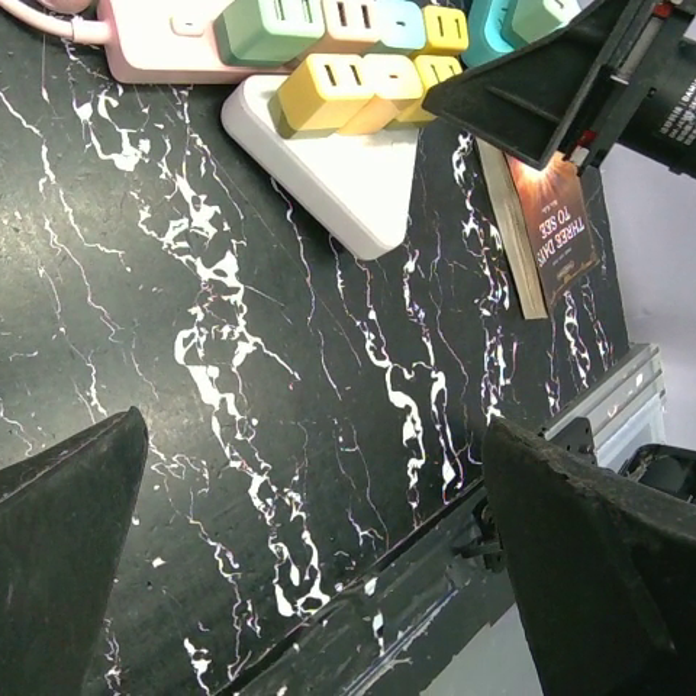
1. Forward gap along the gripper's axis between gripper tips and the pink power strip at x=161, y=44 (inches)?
8.9 inches
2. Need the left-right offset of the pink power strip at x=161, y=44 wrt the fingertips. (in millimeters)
Left: 80 millimeters
